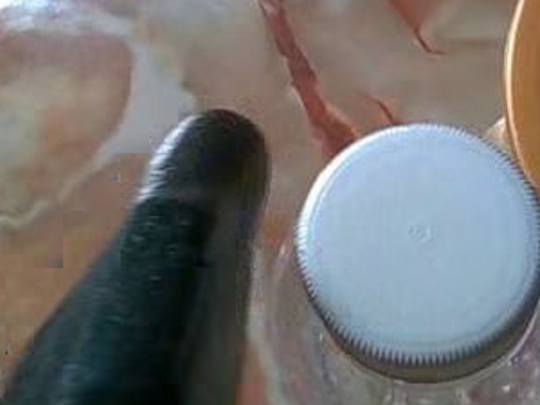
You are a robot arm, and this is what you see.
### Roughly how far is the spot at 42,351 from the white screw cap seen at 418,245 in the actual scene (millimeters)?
45 millimetres

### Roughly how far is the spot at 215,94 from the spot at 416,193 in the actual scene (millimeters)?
155 millimetres

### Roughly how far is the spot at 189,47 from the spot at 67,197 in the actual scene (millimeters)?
63 millimetres

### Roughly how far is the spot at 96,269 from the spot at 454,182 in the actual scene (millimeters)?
45 millimetres

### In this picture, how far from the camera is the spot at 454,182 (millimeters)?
93 millimetres

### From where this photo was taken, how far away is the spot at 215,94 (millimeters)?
240 millimetres

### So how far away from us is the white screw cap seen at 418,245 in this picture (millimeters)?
91 millimetres

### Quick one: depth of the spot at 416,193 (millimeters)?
93 millimetres

